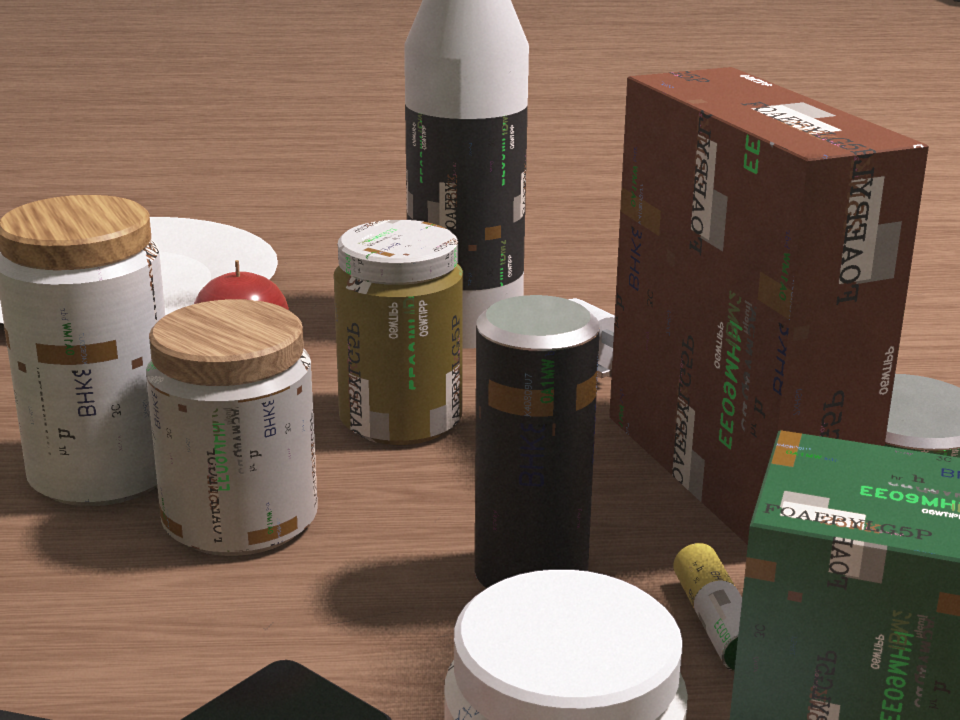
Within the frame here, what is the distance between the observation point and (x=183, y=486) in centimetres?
64.7

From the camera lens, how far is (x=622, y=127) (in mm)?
1376

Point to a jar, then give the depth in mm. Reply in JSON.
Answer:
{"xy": [399, 331], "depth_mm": 732}

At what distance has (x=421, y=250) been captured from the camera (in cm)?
73.1

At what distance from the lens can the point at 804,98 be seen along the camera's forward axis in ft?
2.217

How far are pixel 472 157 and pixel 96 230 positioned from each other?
0.258 m

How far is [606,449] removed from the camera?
76.5cm

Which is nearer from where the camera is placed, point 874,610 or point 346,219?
point 874,610

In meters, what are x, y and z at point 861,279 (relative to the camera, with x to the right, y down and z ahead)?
(0.171, -0.036, 0.618)

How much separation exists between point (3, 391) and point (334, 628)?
32.2cm

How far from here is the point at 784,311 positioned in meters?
0.615

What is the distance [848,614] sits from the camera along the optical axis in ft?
1.234

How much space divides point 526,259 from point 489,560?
44.4cm

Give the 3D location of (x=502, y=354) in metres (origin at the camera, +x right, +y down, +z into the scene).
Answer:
(0.009, -0.002, 0.578)

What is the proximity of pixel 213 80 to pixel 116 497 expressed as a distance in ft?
3.052

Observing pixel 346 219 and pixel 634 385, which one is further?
pixel 346 219

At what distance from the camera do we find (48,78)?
1544 mm

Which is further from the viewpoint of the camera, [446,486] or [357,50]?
[357,50]
